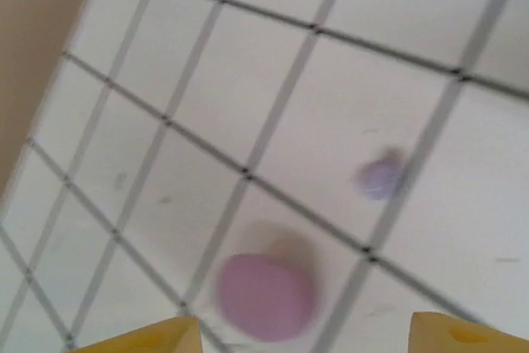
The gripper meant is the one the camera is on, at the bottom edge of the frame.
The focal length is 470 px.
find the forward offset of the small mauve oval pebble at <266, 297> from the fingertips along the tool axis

In the pointing direction, the distance still to close between the jaws and the small mauve oval pebble at <266, 297> is 119 millimetres.

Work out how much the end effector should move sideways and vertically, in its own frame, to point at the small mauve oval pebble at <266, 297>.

The in-plane displacement from the gripper axis to the small mauve oval pebble at <266, 297> amounts to 17 millimetres to the left and 97 millimetres down.

